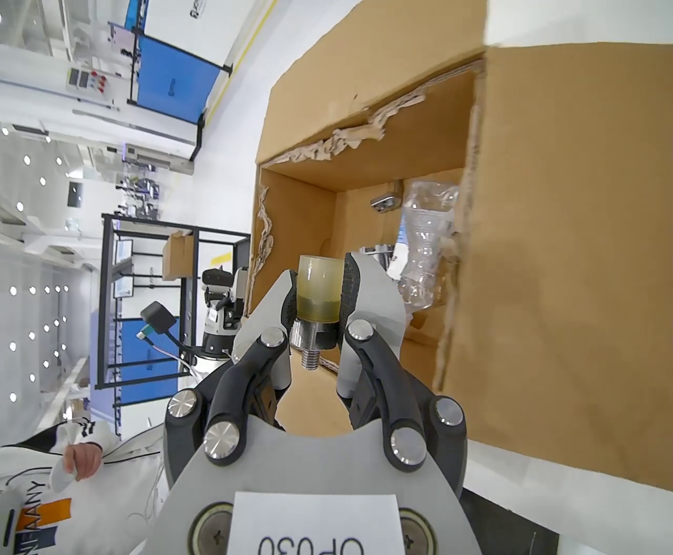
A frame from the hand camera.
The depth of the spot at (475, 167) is one hundred forty-two millimetres.
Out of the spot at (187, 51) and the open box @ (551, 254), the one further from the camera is the spot at (187, 51).
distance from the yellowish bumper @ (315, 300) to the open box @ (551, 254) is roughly one hundred twenty-two millimetres
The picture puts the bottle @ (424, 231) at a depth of two hundred seventy-two millimetres.
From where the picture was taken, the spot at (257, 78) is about two thousand five hundred forty-nine millimetres away.
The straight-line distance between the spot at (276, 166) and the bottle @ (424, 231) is two hundred nineteen millimetres.
